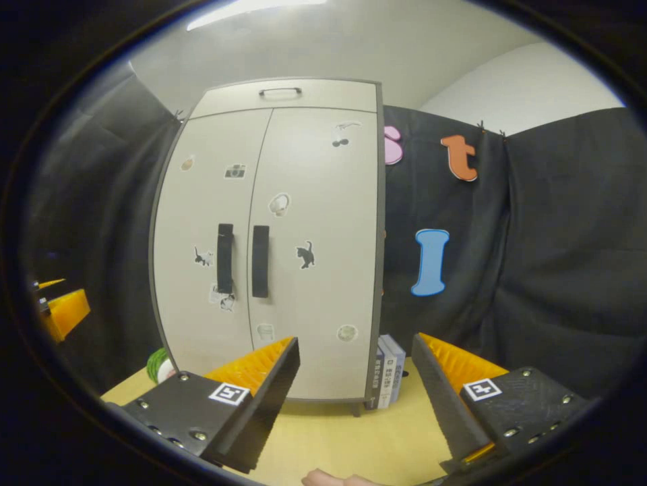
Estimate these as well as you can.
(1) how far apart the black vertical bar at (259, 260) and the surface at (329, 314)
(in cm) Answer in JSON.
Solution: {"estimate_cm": 18.7}
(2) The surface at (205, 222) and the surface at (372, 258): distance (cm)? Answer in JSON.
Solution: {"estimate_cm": 37.0}
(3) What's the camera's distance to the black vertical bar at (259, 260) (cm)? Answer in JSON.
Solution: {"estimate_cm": 39.5}
